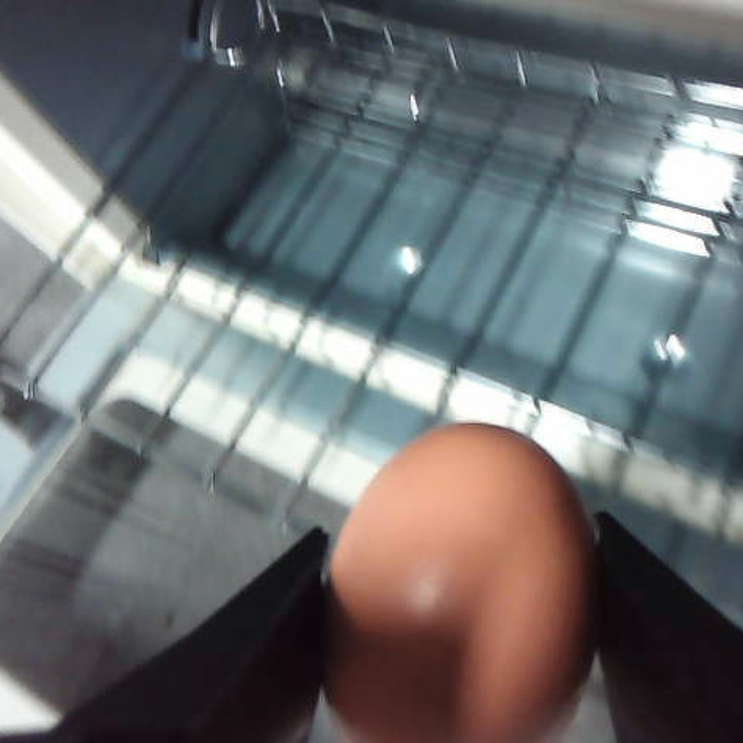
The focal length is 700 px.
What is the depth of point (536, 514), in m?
0.102
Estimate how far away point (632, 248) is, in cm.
25.4
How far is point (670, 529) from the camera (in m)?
0.197
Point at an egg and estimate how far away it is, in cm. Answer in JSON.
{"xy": [460, 635], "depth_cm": 9.2}
